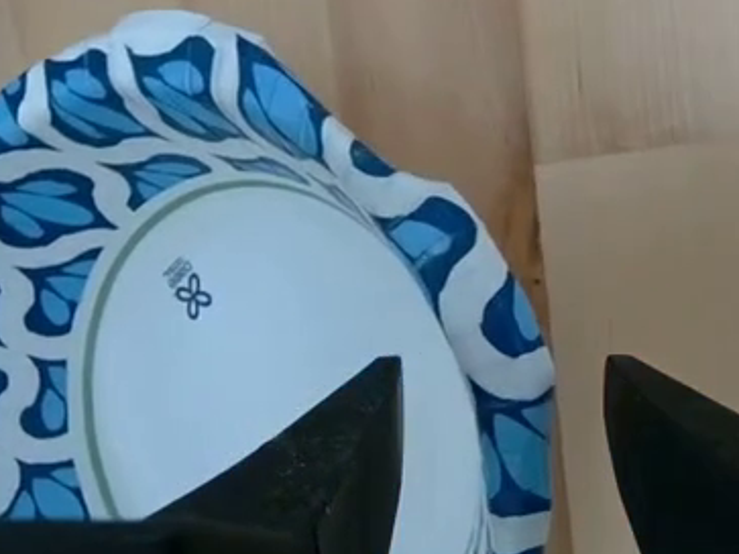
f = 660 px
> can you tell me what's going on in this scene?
a pale, plate-like item with a blue and white patterned border sits on a light wooden surface. two dark gripper fingers reach in from the bottom, one of them over the plate. there's also a plain tan area on the right side.
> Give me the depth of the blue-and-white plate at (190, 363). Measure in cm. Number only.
18.0
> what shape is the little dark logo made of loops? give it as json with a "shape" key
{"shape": "four-petal flower or x"}
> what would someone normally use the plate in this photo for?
it's normally used for serving or eating food.
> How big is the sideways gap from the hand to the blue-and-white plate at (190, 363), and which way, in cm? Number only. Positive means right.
-8.2
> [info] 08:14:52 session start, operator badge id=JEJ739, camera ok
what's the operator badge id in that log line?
it's JEJ739
